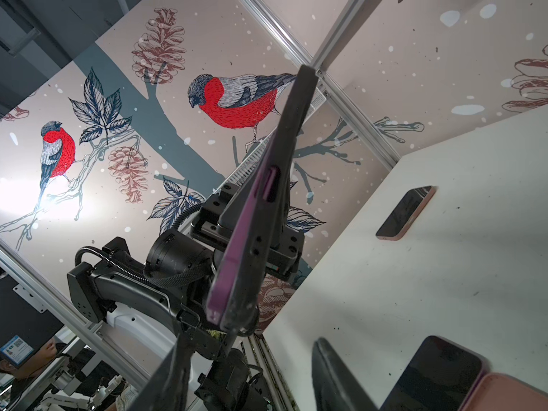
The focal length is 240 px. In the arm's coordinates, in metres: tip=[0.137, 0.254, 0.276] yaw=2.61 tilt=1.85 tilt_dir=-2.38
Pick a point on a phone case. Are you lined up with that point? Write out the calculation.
Phone case: at (504, 405)
Where the gripper would land if it went straight down: (248, 349)
Error right in the picture ~ 0.085 m
Error up in the picture ~ 0.120 m (measured in the arm's xy plane; from this camera angle, the point appears below the landing spot)
Picture right, in the arm's axes = (cos(yaw), sin(yaw)) = (cos(2.61), sin(2.61)) = (-0.862, 0.507)
Picture up, in the arm's axes = (-sin(yaw), cos(yaw)) = (-0.507, -0.862)
Move = error right * picture right + error up * picture up = 0.085 * (-0.862, 0.507) + 0.120 * (-0.507, -0.862) = (-0.134, -0.060) m
New position = tip + move = (0.137, 0.254) + (-0.134, -0.060) = (0.003, 0.194) m
Distance to move = sqrt((-0.134)**2 + (-0.060)**2) = 0.147 m
Lined up (within 0.02 m)? 0.147 >= 0.02, so no
